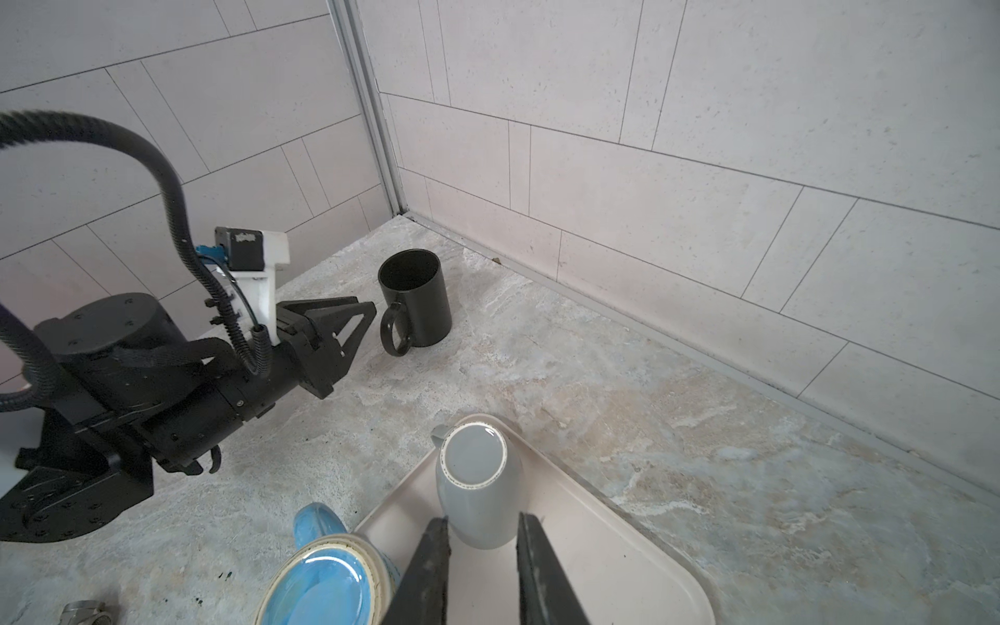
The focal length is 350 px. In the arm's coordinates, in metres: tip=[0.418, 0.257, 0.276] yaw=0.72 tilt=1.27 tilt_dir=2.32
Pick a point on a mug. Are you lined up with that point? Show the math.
Mug: at (480, 474)
Where the gripper would land if lowered straight down: below the image
Error right in the image ≈ -0.011 m
Error up in the image ≈ 0.089 m
Image right, in the arm's axes = (cos(yaw), sin(yaw)) = (cos(0.72), sin(0.72)) = (0.752, 0.659)
Image up, in the arm's axes = (-sin(yaw), cos(yaw)) = (-0.659, 0.752)
Move = error right * image right + error up * image up = -0.011 * (0.752, 0.659) + 0.089 * (-0.659, 0.752) = (-0.067, 0.060) m
Target = tip + move = (0.418, 0.257) + (-0.067, 0.060) = (0.351, 0.317) m
Length of the move = sqrt((-0.067)^2 + 0.060^2) = 0.090 m
Lined up (within 0.02 m)? 0.090 >= 0.02, so no
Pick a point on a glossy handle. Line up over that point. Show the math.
Glossy handle: at (394, 317)
Where the gripper would land if lowered straight down: below the image
Error right in the image ≈ -0.116 m
Error up in the image ≈ 0.284 m
Image right, in the arm's axes = (cos(yaw), sin(yaw)) = (cos(0.72), sin(0.72)) = (0.752, 0.659)
Image up, in the arm's axes = (-sin(yaw), cos(yaw)) = (-0.659, 0.752)
Move = error right * image right + error up * image up = -0.116 * (0.752, 0.659) + 0.284 * (-0.659, 0.752) = (-0.274, 0.137) m
Target = tip + move = (0.418, 0.257) + (-0.274, 0.137) = (0.144, 0.394) m
Length of the move = sqrt((-0.274)^2 + 0.137^2) = 0.306 m
Already lined up (within 0.02 m)? 0.306 >= 0.02, so no
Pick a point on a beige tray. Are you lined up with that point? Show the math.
Beige tray: at (630, 582)
Where the gripper would land if lowered straight down: below the image
Error right in the image ≈ 0.106 m
Error up in the image ≈ 0.042 m
Image right, in the arm's axes = (cos(yaw), sin(yaw)) = (cos(0.72), sin(0.72)) = (0.752, 0.659)
Image up, in the arm's axes = (-sin(yaw), cos(yaw)) = (-0.659, 0.752)
Move = error right * image right + error up * image up = 0.106 * (0.752, 0.659) + 0.042 * (-0.659, 0.752) = (0.052, 0.101) m
Target = tip + move = (0.418, 0.257) + (0.052, 0.101) = (0.470, 0.358) m
Length of the move = sqrt(0.052^2 + 0.101^2) = 0.114 m
Lined up (within 0.02 m)? 0.114 >= 0.02, so no
